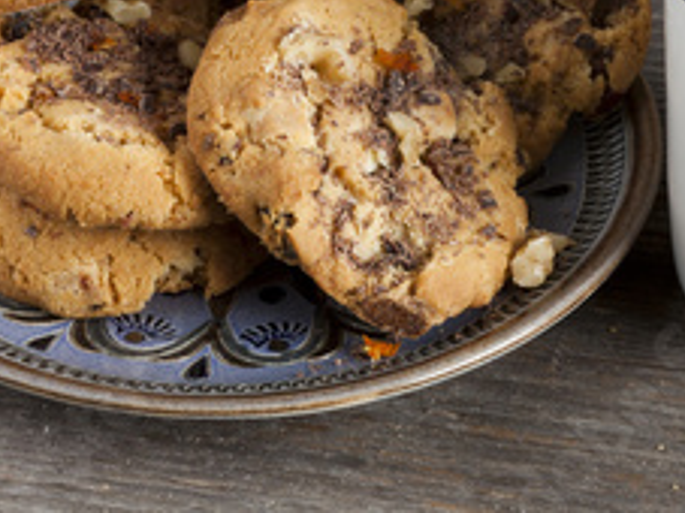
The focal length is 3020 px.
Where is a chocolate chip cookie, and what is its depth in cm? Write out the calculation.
Position in the image: (360, 152)
Endpoints: (230, 16), (490, 297)
Size in pixels = sqrt((490 - 230)^2 + (297 - 16)^2) = 383 px
Physical size: about 6.3 cm
Depth = focal length * physical size / size in pixels = 3020 * 6.3 / 383 = 49.7 cm
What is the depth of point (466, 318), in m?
0.502
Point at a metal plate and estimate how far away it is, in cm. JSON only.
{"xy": [185, 330], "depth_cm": 50.7}
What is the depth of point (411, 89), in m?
0.509
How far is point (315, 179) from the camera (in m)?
0.489
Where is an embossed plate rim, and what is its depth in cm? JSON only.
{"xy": [209, 405], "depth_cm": 48.3}
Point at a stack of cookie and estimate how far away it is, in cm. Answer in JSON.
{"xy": [285, 76], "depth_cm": 49.8}
